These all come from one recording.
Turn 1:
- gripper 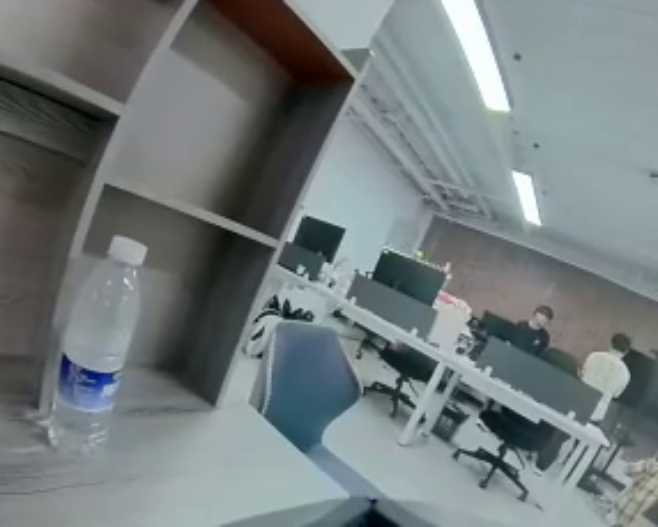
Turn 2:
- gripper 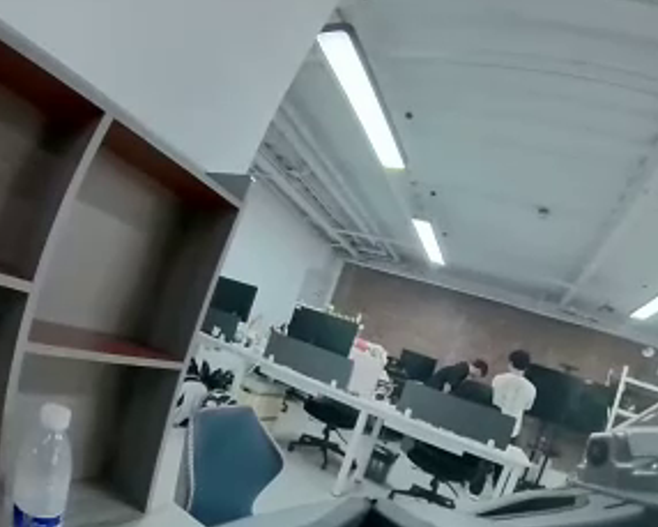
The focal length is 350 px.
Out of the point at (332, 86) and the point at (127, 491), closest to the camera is the point at (127, 491).
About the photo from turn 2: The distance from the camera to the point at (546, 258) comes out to 3.64 m.
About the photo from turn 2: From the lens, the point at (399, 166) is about 2.50 m away.
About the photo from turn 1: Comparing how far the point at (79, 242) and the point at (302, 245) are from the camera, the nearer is the point at (79, 242).
